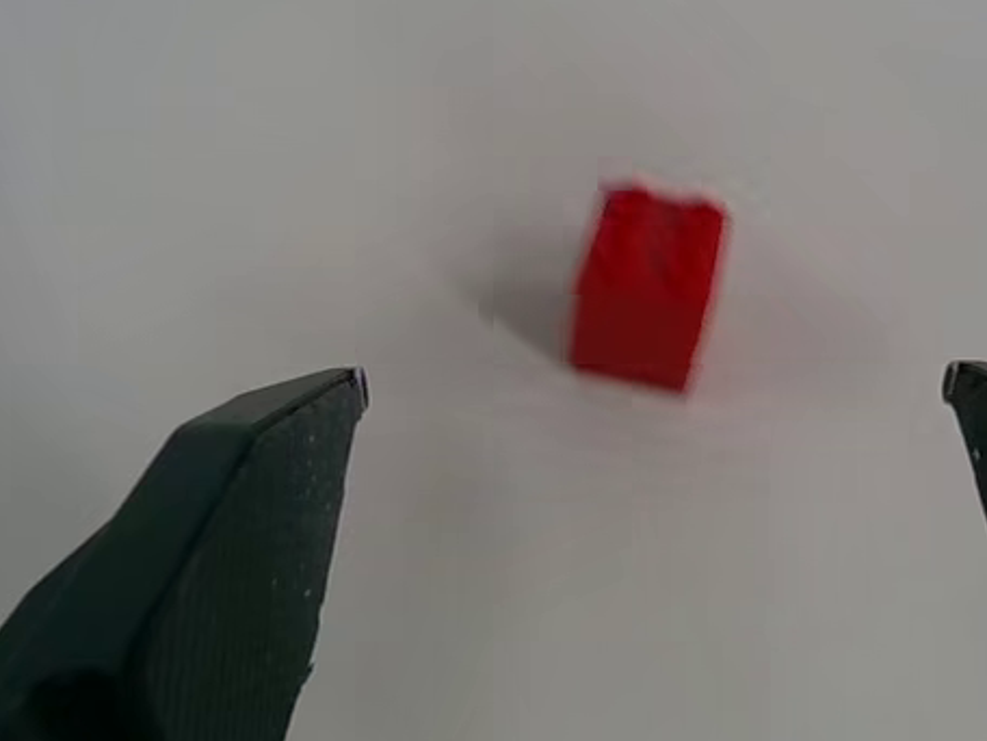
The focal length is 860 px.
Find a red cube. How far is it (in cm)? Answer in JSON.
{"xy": [648, 287], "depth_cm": 18.1}
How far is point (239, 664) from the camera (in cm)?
6.8
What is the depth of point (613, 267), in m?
0.18
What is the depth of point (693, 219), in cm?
19.4
